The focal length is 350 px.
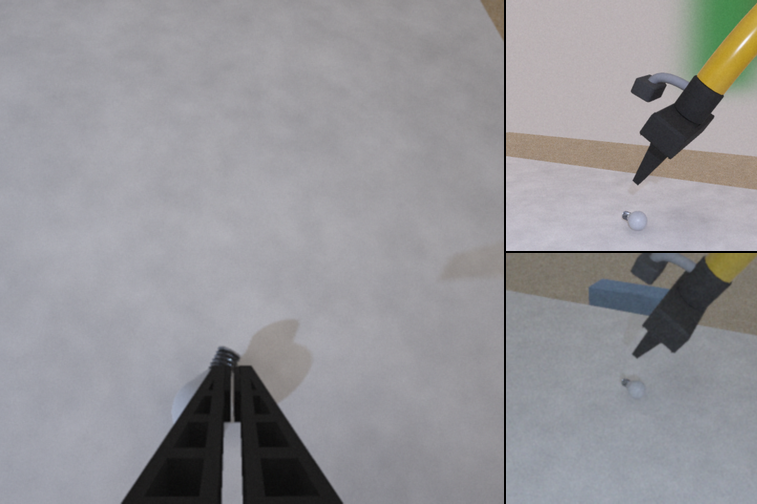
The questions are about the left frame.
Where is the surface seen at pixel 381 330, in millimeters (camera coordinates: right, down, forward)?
(82, 50, 228)

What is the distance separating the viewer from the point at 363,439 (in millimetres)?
196

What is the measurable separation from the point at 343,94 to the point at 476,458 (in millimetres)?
292

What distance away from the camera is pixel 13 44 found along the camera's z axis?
11.37 inches

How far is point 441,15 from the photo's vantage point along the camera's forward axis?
0.429 metres

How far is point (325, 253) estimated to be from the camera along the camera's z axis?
24.7 cm

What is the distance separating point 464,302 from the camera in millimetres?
248

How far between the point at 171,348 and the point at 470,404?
0.591 ft

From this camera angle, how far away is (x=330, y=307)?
229 mm

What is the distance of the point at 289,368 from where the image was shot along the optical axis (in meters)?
0.206

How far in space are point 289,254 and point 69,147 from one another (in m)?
0.177

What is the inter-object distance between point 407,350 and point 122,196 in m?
0.213

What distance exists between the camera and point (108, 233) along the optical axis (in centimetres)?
22.5

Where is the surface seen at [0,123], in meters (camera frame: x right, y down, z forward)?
(-0.185, -0.095, 0.250)

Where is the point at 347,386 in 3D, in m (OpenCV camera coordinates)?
(0.055, 0.078, 0.208)

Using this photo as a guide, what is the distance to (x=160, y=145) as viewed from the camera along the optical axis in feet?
0.872
